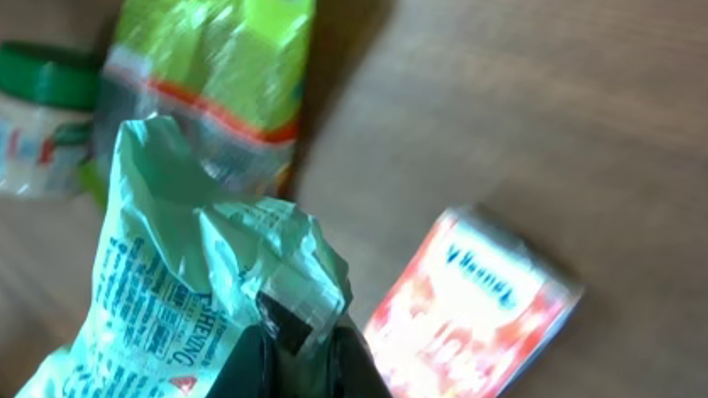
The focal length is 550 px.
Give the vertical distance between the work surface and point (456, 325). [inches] 1 inch
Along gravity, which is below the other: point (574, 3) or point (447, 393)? point (574, 3)
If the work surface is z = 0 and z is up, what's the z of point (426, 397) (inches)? 1 inch
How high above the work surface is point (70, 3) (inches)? 0 inches
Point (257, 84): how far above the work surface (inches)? 1 inch
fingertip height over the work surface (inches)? 6 inches
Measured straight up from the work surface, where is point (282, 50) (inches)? 1 inch
